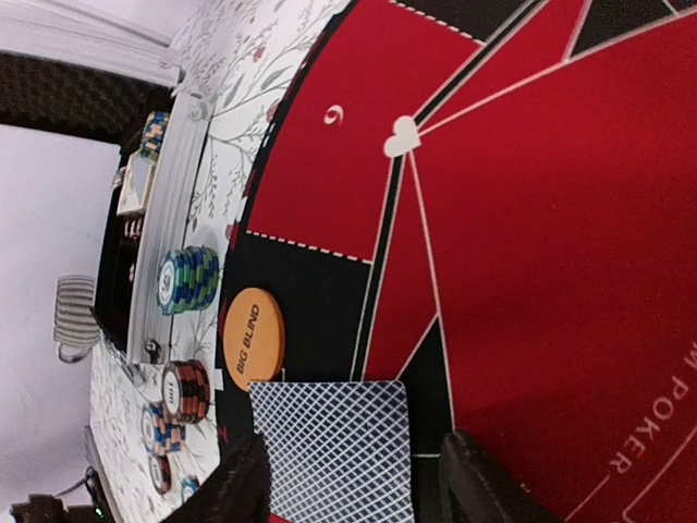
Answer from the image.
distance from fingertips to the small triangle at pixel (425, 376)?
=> Around 0.030 m.
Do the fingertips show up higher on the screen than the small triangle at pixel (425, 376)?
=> No.
